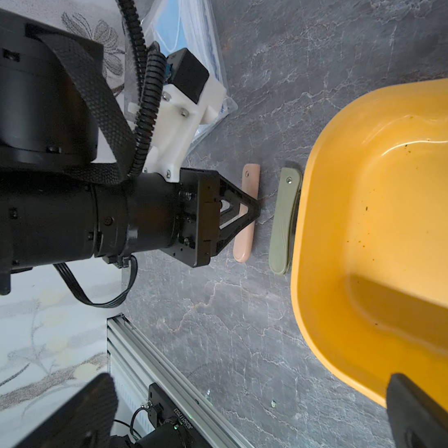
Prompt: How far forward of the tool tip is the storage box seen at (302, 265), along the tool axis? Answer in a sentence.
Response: Measured along the approach axis, the fingertips are short of the storage box seen at (302, 265) by 10.0 cm.

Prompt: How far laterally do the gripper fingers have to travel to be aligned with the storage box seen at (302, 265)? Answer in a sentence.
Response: To be in line with the storage box seen at (302, 265), the fingertips should slide 3.6 cm right.

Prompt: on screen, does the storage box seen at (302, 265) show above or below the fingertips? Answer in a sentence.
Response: In the camera image, the storage box seen at (302, 265) is above the fingertips.

